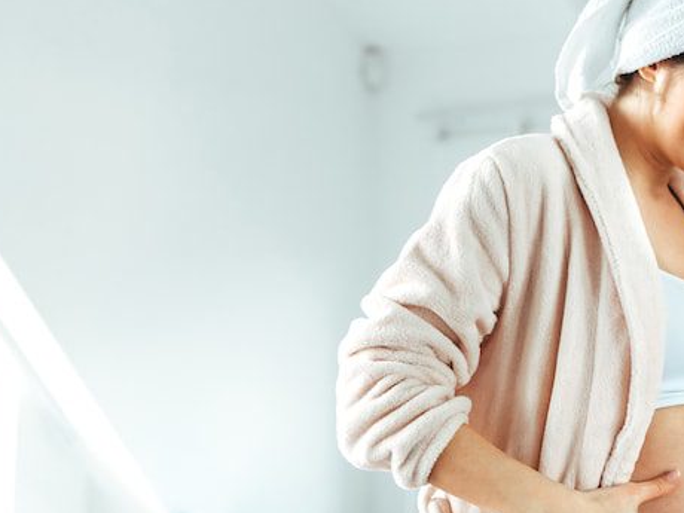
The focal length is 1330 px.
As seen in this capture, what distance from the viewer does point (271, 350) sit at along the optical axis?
9.50 feet

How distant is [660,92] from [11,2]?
4.47ft

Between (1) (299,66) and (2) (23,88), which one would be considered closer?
(2) (23,88)

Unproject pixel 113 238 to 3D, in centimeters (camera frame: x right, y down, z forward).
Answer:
(-43, -3, 251)

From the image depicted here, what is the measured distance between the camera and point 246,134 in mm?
2791

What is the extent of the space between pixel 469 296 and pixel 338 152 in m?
1.85

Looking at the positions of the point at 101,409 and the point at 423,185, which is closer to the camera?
the point at 101,409

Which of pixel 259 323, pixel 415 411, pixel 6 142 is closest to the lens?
pixel 415 411

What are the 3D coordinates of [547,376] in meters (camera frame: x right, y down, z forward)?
(0.20, 0.11, 1.26)

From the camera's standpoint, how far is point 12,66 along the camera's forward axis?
2.30 m

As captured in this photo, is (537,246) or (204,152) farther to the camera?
(204,152)

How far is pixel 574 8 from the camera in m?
2.68

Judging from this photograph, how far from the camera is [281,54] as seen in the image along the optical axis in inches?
113

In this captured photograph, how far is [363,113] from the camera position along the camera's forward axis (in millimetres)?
3112

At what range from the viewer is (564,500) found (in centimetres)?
117

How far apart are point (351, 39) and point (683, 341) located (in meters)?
1.93

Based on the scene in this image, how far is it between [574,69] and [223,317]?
4.97 feet

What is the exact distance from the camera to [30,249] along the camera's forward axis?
234 cm

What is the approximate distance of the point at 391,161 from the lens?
311 centimetres

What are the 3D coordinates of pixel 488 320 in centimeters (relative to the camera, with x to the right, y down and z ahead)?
(14, 6, 123)

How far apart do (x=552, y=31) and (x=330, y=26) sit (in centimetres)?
54

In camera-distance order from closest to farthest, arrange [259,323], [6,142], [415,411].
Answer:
[415,411], [6,142], [259,323]

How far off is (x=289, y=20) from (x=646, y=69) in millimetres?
1687
